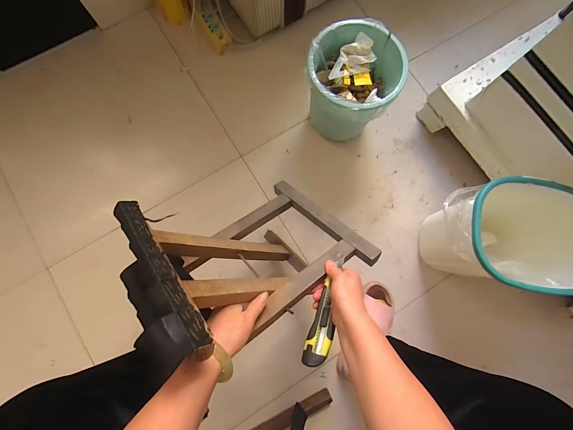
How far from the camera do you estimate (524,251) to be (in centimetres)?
62.0

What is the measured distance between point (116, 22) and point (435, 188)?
111.2cm

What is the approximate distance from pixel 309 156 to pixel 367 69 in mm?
262

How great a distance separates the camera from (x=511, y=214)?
64.0cm

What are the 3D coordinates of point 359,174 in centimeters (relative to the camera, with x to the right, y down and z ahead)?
(21.3, -11.9, 78.8)

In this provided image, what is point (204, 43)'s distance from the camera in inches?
33.28

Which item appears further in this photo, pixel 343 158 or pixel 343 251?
pixel 343 158

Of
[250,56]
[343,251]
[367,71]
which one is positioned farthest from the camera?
[250,56]

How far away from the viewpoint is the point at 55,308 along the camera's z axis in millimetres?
720

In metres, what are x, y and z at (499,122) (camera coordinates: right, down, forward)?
(0.517, -0.223, 0.650)

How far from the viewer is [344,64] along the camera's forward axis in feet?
2.088

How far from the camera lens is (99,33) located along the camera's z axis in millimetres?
843

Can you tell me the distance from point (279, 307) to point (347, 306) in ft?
0.367

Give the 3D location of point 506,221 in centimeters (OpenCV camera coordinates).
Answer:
(53.4, 1.6, 65.0)

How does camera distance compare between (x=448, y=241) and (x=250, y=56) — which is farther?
(x=250, y=56)

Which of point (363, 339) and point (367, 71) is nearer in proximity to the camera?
point (363, 339)

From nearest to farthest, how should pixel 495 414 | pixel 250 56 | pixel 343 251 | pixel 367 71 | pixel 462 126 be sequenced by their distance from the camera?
pixel 495 414 → pixel 343 251 → pixel 367 71 → pixel 462 126 → pixel 250 56

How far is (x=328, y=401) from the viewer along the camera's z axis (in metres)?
0.656

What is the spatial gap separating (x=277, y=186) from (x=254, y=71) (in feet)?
1.415

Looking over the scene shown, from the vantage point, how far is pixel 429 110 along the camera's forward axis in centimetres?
79.5

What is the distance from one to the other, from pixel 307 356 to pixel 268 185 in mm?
474

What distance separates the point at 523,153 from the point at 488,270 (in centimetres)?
36.0

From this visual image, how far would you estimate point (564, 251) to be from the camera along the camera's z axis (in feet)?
1.791
